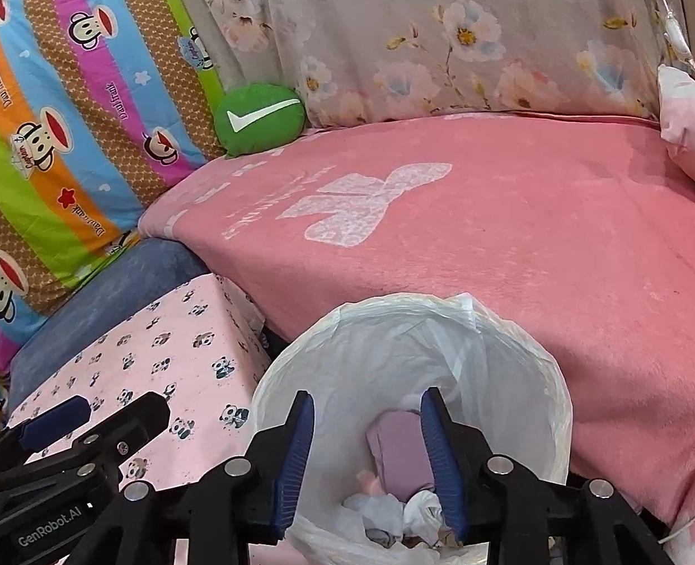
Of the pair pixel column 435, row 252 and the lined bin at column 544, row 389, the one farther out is pixel column 435, row 252.
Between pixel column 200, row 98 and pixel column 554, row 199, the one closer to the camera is pixel column 554, row 199.
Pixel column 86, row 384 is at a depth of 17.6 inches.
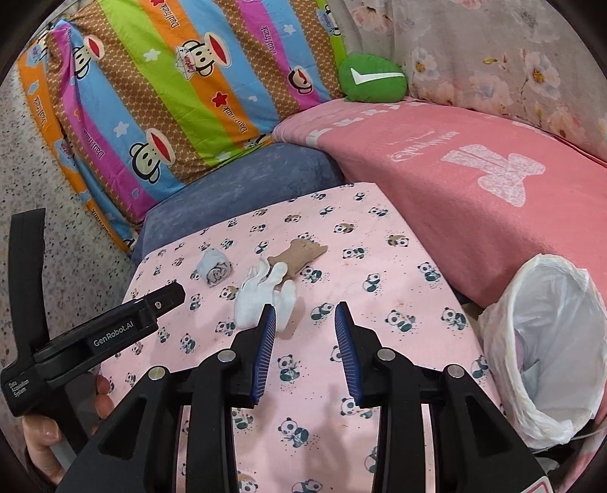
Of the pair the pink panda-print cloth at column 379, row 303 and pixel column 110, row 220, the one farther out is pixel column 110, row 220.
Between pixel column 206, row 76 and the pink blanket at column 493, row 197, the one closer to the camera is the pink blanket at column 493, row 197.
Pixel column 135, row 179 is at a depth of 28.8 inches.
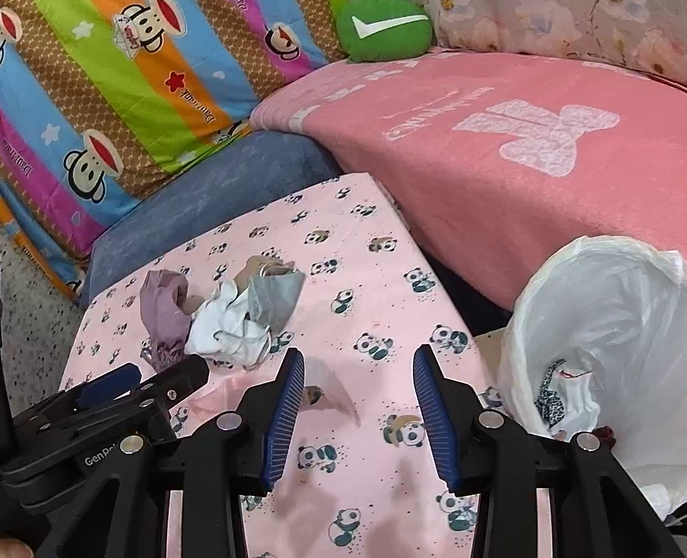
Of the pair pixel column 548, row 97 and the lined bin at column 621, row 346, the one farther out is pixel column 548, row 97.
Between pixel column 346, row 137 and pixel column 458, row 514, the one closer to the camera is pixel column 458, row 514.
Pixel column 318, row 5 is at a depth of 35.9 inches.
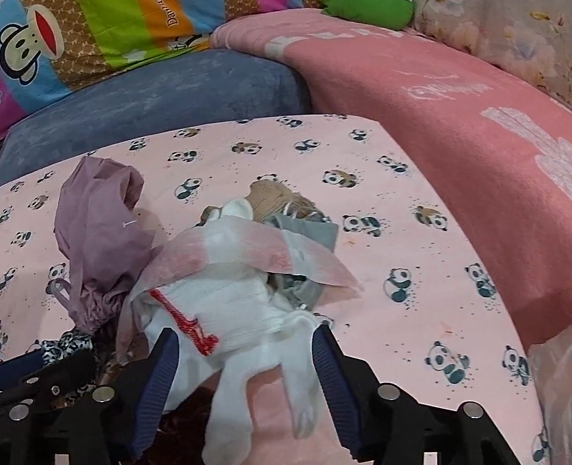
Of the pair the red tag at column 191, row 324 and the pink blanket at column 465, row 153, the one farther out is the pink blanket.
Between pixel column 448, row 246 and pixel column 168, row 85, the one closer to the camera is pixel column 448, row 246.
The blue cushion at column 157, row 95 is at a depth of 21.6 inches.
